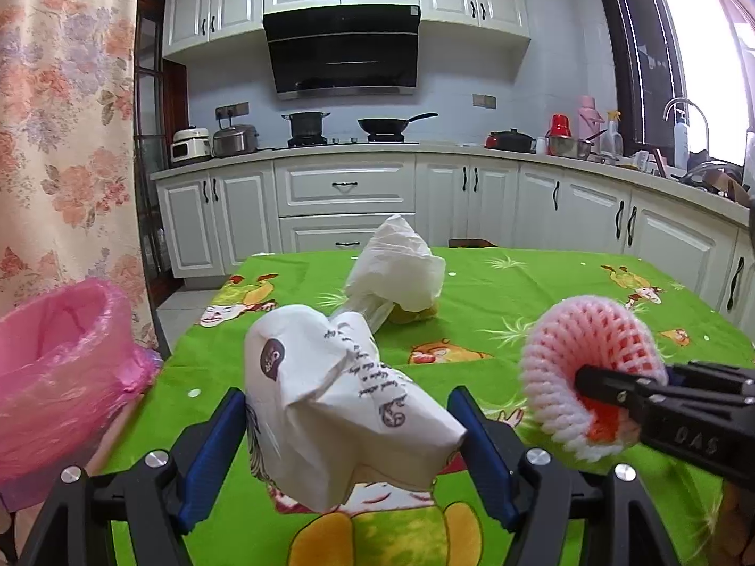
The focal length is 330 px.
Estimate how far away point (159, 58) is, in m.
1.48
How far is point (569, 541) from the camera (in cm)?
11.2
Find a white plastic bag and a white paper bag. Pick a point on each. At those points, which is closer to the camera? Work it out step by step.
White plastic bag: at (398, 269), depth: about 27.1 cm
White paper bag: at (336, 418), depth: about 9.1 cm
Comparison: 9.1 < 27.1
Closer to the camera: white paper bag
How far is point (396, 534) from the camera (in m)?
0.14
